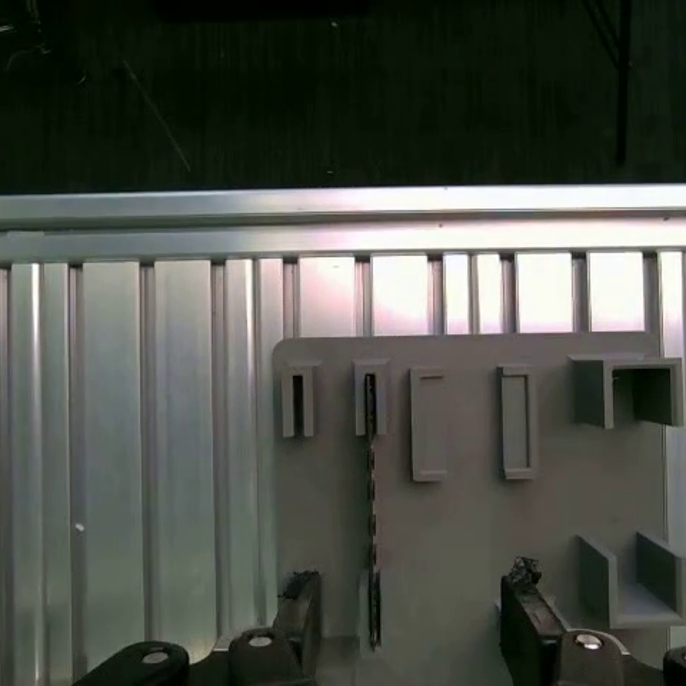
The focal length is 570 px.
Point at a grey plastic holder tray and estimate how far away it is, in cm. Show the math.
Pixel: (520, 449)
Edge pixels: (277, 514), (664, 505)
Span in pixels = sqrt((664 - 277)^2 + (514 - 505)^2) = 387 px
Actual span ≈ 20.8 cm
Depth = focal length * actual span / span in pixels = 570 * 20.8 / 387 = 30.6 cm
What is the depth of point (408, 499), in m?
0.30
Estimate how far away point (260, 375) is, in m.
0.31
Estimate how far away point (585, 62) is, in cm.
114.3
